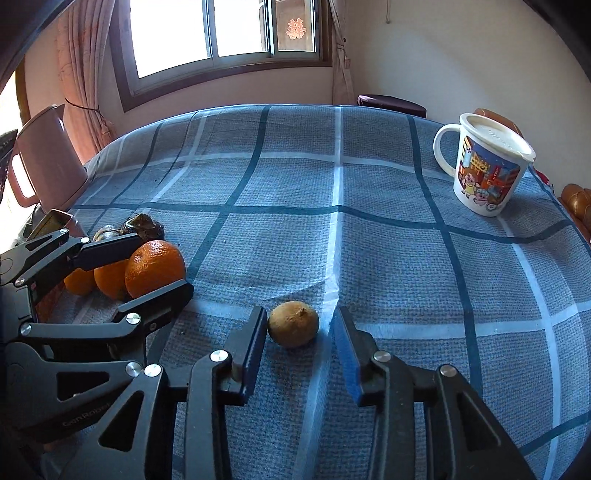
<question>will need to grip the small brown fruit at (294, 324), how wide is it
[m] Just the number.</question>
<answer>0.026</answer>
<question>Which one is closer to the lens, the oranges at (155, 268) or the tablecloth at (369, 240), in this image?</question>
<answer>oranges</answer>
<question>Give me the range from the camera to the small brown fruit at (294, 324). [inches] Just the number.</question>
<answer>4.2</answer>
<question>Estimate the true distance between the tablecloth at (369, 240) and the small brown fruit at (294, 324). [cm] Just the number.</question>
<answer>9.6</answer>
